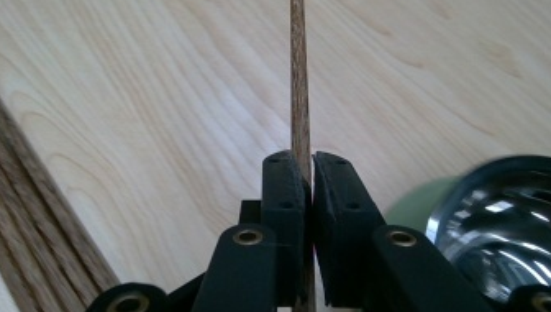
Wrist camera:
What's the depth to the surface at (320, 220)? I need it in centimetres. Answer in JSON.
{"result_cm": 8.7}
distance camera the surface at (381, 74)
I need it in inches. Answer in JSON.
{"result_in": 9.4}
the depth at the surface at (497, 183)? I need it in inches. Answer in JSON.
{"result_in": 6.1}
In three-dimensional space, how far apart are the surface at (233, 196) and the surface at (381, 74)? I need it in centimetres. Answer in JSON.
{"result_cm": 13.0}
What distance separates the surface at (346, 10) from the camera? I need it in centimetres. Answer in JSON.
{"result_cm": 26.2}
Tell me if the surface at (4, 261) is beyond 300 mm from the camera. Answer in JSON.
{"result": false}
